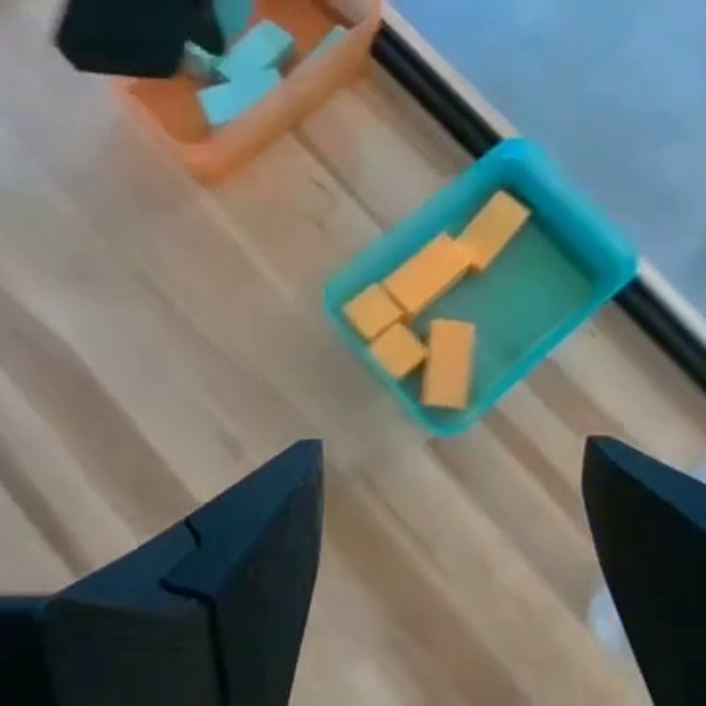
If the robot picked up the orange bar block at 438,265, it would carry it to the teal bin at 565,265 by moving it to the right in the frame.
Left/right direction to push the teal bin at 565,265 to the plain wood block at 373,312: left.
